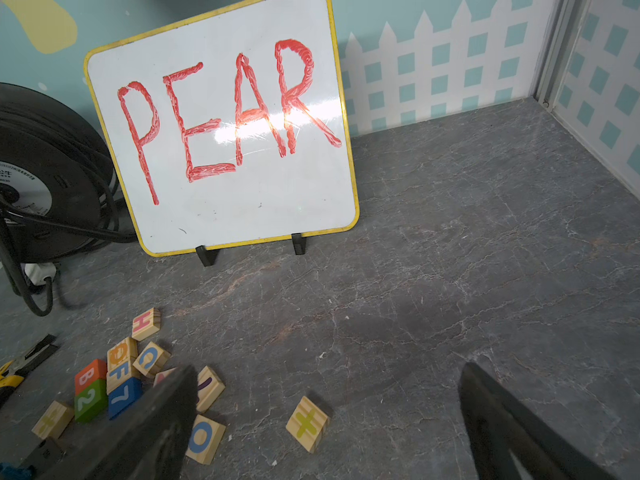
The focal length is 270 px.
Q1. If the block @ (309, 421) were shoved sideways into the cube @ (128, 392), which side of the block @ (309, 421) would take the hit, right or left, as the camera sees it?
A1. left

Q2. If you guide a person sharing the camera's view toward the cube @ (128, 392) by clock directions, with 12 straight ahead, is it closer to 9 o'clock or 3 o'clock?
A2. 9 o'clock

